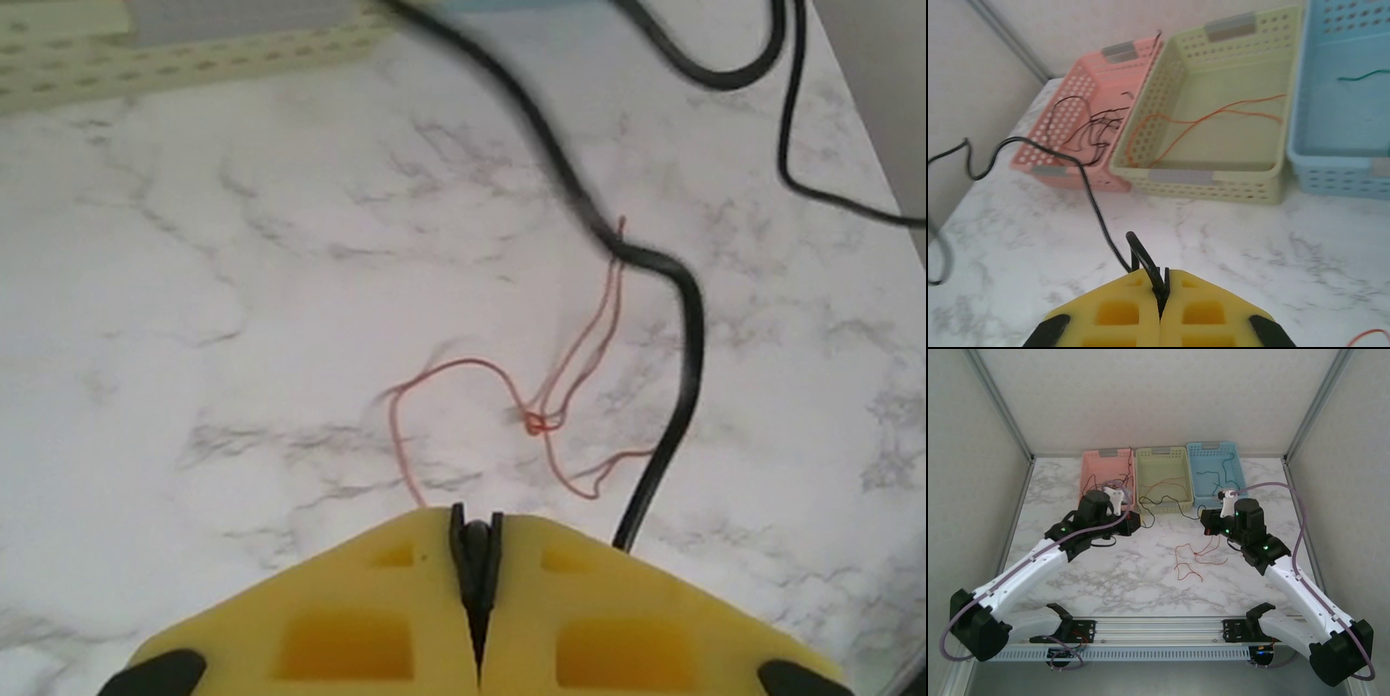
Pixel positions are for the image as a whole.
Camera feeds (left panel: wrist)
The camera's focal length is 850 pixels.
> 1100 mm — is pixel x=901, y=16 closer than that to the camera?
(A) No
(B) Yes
(B) Yes
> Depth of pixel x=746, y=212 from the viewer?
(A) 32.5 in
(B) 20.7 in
(B) 20.7 in
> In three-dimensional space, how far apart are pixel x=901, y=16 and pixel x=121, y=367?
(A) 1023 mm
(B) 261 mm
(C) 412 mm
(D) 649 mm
(D) 649 mm
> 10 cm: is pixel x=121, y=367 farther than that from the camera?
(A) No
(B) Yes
(B) Yes
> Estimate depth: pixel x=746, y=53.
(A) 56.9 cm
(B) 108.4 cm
(A) 56.9 cm
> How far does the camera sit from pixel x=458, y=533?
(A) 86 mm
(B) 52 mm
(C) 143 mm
(A) 86 mm
